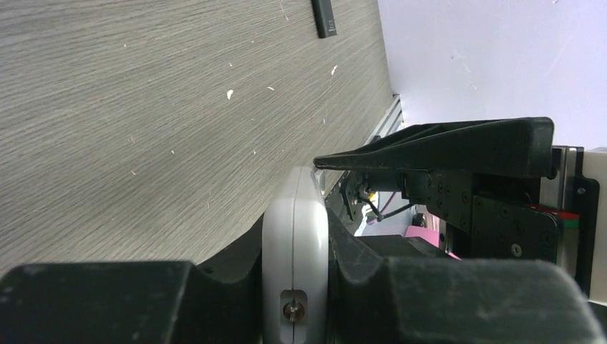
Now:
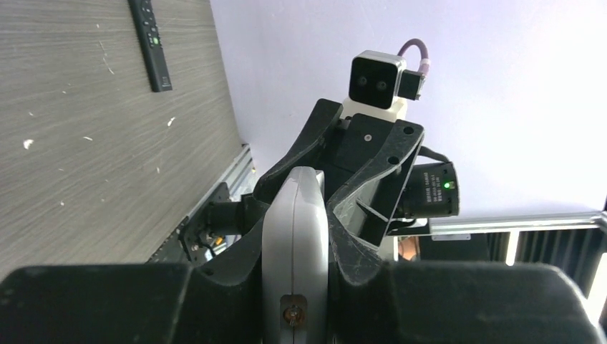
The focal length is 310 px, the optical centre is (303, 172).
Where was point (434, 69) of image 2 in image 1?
out of view
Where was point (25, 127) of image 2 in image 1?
[227, 77]
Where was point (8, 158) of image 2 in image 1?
[217, 108]
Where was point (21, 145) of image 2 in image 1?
[225, 96]
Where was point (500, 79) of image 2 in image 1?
out of view
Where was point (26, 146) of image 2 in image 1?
[229, 96]
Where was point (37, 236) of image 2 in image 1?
[239, 181]
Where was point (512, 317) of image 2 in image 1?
on the gripper
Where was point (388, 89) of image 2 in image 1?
moved
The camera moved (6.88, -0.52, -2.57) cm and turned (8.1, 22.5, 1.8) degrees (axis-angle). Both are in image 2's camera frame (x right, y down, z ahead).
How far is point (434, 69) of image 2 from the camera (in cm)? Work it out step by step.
Same point in image 1: out of view, so can't triangulate
Depth ≈ 72.0 cm
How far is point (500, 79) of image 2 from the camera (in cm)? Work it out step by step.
Same point in image 1: out of view, so can't triangulate
Depth ≈ 71.4 cm
